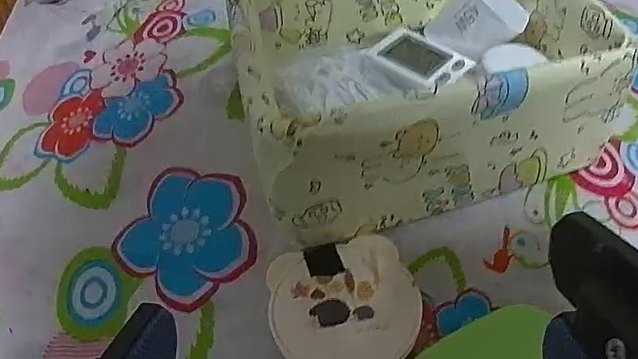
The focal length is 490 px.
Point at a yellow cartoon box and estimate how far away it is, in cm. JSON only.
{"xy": [388, 160], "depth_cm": 21.0}
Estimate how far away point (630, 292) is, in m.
0.07
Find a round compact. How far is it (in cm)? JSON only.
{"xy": [343, 327], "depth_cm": 22.5}
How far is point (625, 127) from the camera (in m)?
0.31
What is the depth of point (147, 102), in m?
0.34
